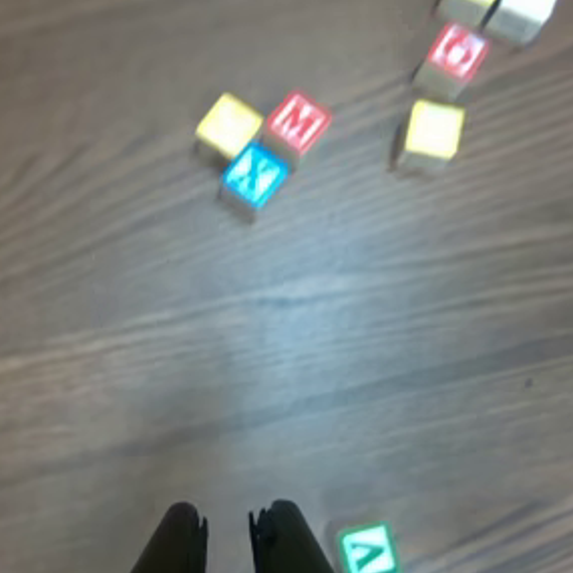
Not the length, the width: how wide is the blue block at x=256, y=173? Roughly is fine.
Approximately 30 mm.
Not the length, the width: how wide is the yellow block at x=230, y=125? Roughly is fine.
Approximately 31 mm.
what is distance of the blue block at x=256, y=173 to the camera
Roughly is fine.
Approximately 389 mm.
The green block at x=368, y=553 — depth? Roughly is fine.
Approximately 358 mm.
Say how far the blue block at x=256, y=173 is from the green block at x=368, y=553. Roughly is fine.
Approximately 225 mm.
